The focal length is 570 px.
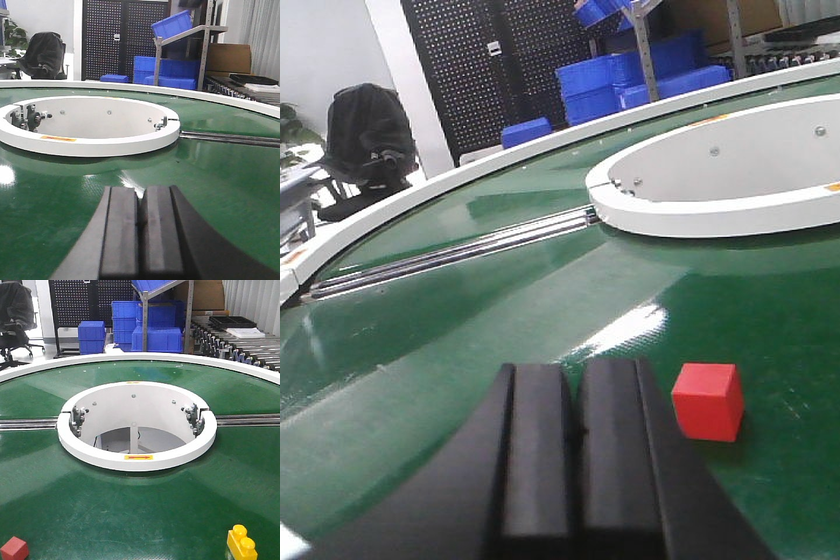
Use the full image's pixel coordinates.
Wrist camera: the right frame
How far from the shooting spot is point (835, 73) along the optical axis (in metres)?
1.512

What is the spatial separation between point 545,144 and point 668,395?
1278 millimetres

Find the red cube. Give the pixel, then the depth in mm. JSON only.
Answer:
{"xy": [710, 400], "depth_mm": 354}

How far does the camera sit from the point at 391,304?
0.776 metres

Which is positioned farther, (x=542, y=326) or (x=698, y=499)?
(x=542, y=326)

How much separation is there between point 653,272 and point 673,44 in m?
2.779

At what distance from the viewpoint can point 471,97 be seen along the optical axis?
14.409ft

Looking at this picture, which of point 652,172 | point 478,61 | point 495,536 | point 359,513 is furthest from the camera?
point 478,61

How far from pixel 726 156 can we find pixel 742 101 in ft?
1.588

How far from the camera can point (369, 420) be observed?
505 millimetres

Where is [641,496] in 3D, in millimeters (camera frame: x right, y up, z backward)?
(11, -30, -81)

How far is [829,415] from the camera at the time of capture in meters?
0.361

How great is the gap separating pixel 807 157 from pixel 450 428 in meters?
0.947

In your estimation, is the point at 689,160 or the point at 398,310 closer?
the point at 398,310

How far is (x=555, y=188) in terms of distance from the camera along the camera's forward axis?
3.809ft

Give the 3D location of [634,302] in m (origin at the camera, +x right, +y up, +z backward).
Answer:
(0.075, -0.023, -0.579)

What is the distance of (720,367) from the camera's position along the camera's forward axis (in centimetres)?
37.6

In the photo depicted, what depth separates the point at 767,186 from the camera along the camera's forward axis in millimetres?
1184
